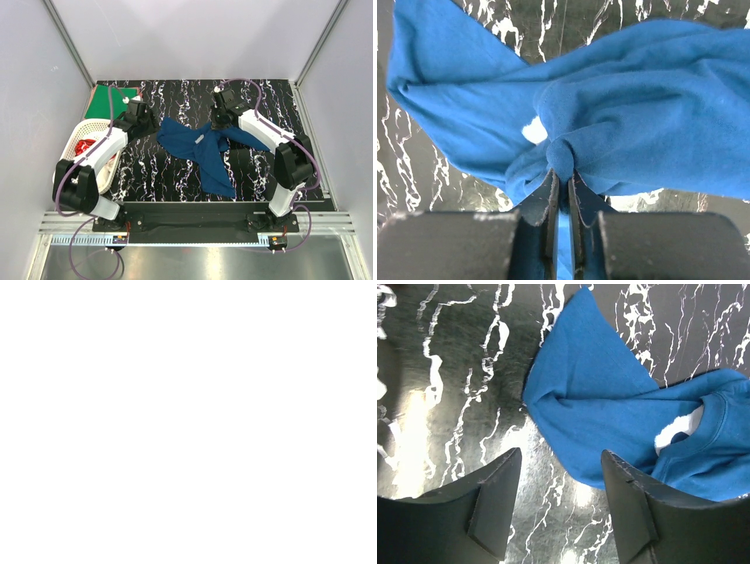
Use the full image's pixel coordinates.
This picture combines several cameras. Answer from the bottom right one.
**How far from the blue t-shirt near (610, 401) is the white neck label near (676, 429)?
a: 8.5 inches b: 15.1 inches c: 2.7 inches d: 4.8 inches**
d

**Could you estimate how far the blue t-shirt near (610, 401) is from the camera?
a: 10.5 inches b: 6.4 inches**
a

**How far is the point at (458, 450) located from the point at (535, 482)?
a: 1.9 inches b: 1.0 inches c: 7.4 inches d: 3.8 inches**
d

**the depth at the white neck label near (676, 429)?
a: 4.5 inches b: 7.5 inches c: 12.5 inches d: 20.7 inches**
c

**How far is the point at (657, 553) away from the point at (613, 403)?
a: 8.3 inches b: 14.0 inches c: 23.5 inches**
a

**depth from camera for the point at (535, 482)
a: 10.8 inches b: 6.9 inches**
a

